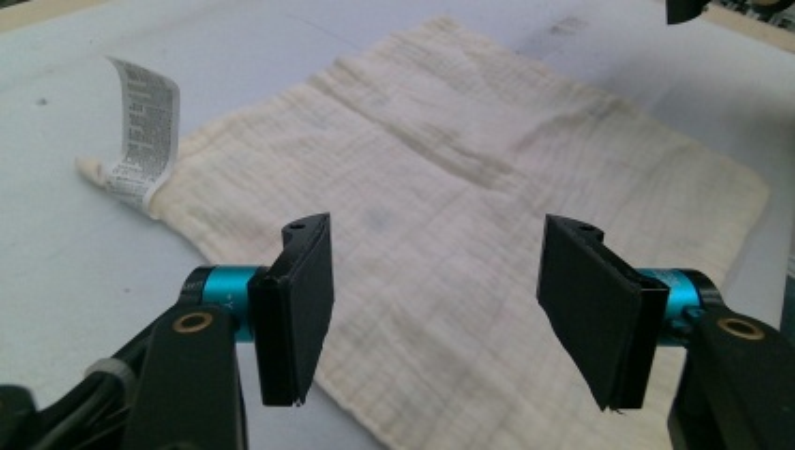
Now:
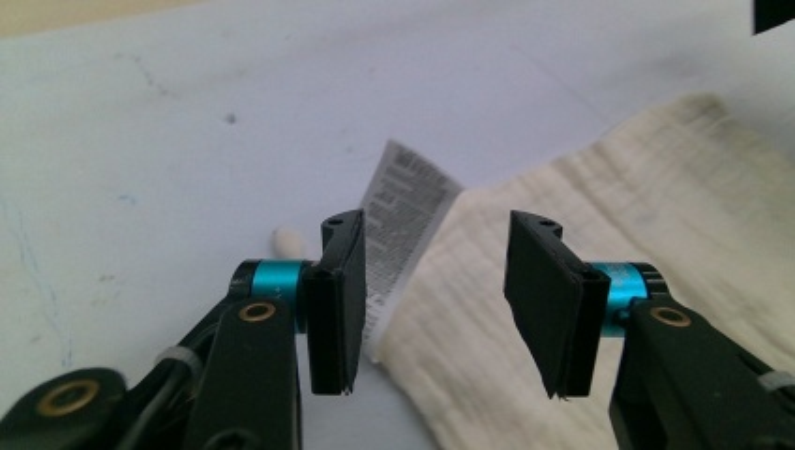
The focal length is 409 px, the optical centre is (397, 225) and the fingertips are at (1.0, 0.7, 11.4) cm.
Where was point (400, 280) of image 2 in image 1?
[168, 165]
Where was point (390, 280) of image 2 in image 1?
[161, 166]
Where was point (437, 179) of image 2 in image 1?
[160, 81]
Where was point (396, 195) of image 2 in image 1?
[142, 104]
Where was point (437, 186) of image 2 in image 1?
[164, 87]
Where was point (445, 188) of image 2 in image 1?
[169, 87]
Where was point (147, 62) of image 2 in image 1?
out of view
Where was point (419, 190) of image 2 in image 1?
[155, 94]
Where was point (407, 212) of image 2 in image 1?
[155, 114]
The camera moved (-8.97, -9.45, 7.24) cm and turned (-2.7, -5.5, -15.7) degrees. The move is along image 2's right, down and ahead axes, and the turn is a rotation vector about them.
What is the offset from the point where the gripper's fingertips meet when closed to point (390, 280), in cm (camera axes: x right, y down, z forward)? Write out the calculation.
Same point in image 1: (161, 166)
Lens distortion: small
With the camera's turn undone = (161, 166) rotated by (2.7, 5.5, 15.7) degrees = (234, 95)
Parallax in y = 95 - 280 = -185 px
Pixels from centre = 95 - 225 = -130 px
Depth = (focal length · move down - pixels from centre · move ahead) / parallax = (409 · (-9.45) - (-130) · 7.24) / (-185) = (-3865.05 - (-941.2)) / (-185) = -2923.85 / (-185) = 15.8 cm
Right of the camera = (x - centre x) · depth / focal length = (390 - 397) · 15.8 / 409 = -0.3 cm
Down from the camera = (y - centre y) · depth / focal length = (280 - 225) · 15.8 / 409 = 2.1 cm
Offset = (right, down, depth) - fingertips = (-0.3, 2.1, 15.8) - (1.0, 0.7, 11.4) = (-1.3, 1.4, 4.4) cm
Between the fingers? no
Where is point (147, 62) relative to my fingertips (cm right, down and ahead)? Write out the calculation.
Same point in image 1: out of view, so can't triangulate
Depth by eye ≈ 20.5 cm
Right of the camera ≈ -12.7 cm
Down from the camera ≈ -8.2 cm
Offset = (right, down, depth) - fingertips = (-12.7, -8.2, 20.5) - (1.0, 0.7, 11.4) = (-13.7, -8.9, 9.1) cm
Between the fingers? no
